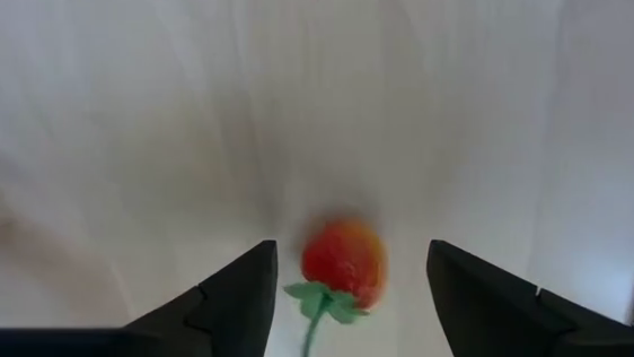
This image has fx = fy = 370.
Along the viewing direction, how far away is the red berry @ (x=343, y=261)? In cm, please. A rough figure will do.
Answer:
The red berry @ (x=343, y=261) sits about 11 cm away.
